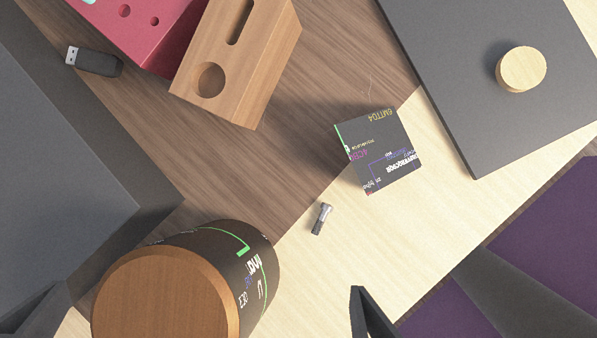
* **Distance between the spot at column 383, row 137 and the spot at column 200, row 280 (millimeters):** 143 mm
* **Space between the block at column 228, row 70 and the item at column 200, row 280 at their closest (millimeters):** 64 mm
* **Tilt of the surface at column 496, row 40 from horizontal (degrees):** 0 degrees
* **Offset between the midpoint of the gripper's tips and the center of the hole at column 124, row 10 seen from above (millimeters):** 169 mm
